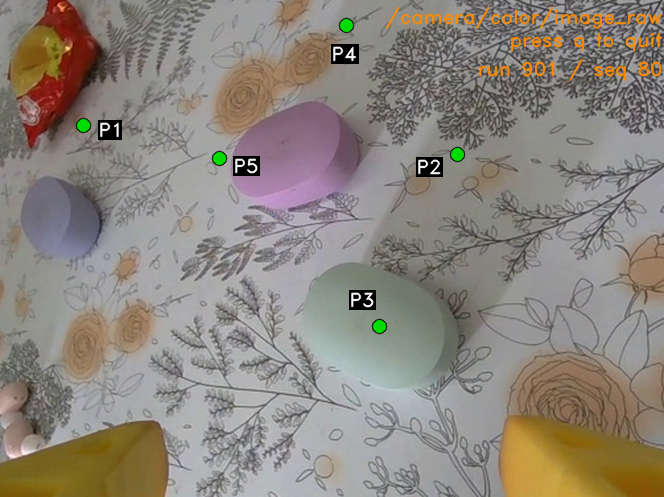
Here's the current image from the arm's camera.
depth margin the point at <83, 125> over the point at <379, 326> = 177 millimeters
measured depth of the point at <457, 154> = 214 millimeters
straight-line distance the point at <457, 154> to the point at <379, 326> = 81 millimeters
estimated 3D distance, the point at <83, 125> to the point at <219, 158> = 143 millimeters
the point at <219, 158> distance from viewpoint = 283 millimeters
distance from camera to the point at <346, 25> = 261 millimeters
